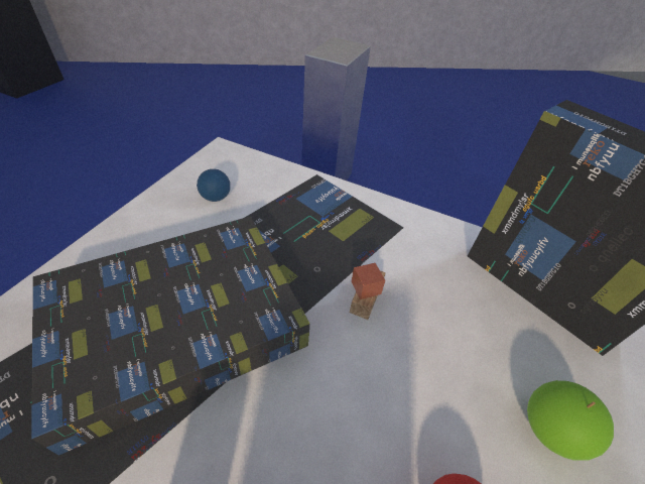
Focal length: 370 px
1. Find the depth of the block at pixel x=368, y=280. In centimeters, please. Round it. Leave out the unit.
48
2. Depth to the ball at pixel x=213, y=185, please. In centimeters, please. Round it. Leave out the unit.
62
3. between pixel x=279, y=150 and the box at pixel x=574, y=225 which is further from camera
pixel x=279, y=150
